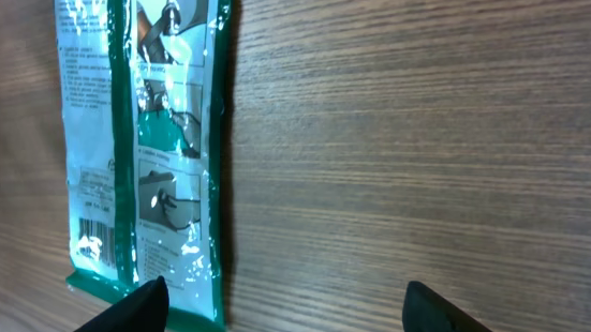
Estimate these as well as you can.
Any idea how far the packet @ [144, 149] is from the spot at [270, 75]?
9.0 centimetres
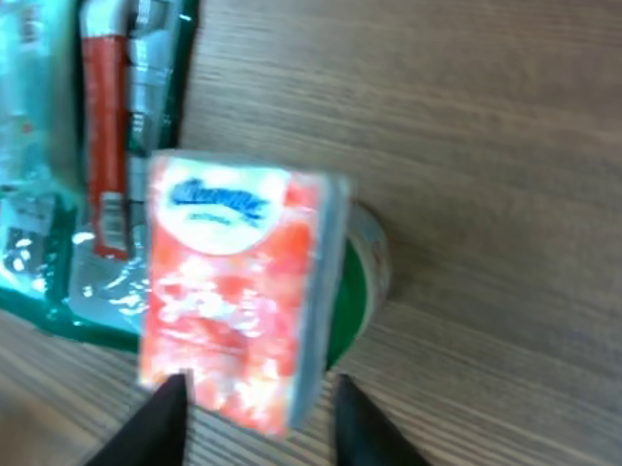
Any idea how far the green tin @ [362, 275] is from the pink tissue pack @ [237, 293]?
5.1 centimetres
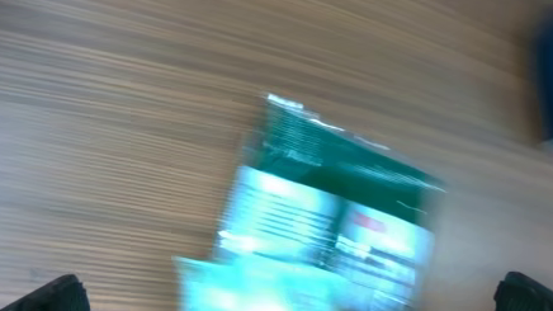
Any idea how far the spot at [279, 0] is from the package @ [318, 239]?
15.3 centimetres
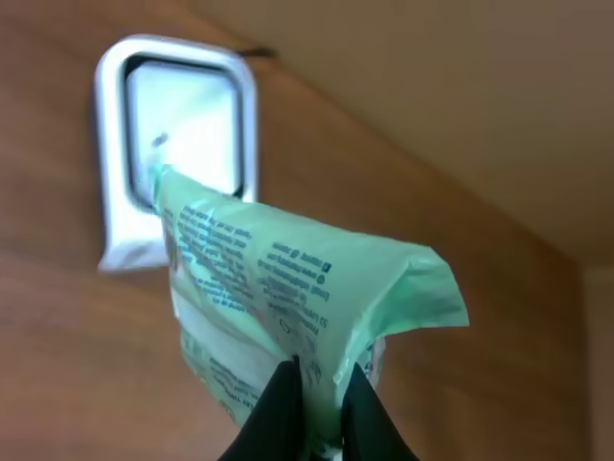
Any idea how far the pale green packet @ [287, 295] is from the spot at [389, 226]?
35.8 centimetres
